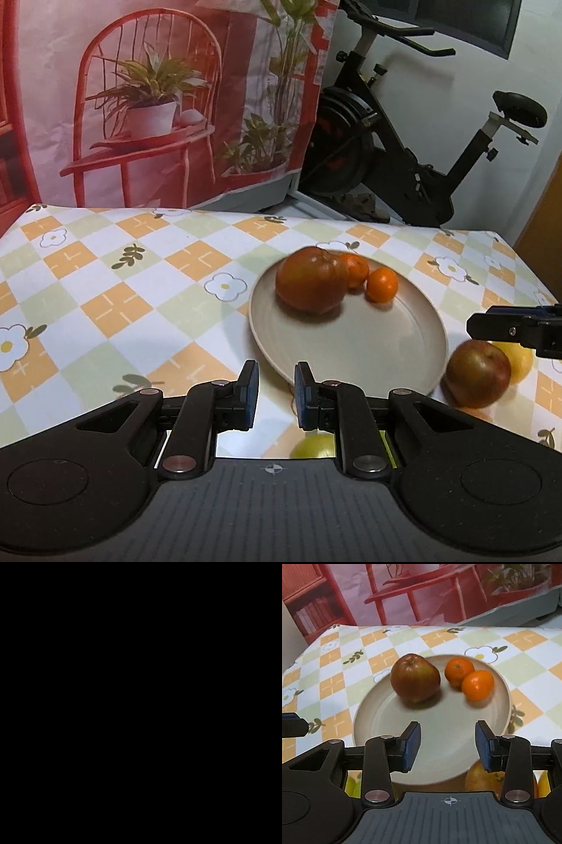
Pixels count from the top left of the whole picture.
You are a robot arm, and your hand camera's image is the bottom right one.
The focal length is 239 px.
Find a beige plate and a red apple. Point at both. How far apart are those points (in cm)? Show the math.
Beige plate: at (433, 725), depth ≈ 29.0 cm
Red apple: at (414, 678), depth ≈ 29.3 cm
Gap in the image plane ≈ 6.3 cm
Depth gap = 29.3 - 29.0 = 0.3 cm
Total distance = sqrt(gap in the image plane^2 + depth gap^2) = sqrt(6.3^2 + 0.3^2) = 6.3 cm
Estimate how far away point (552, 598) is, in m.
1.18
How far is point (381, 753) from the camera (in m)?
0.08
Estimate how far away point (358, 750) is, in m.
0.09
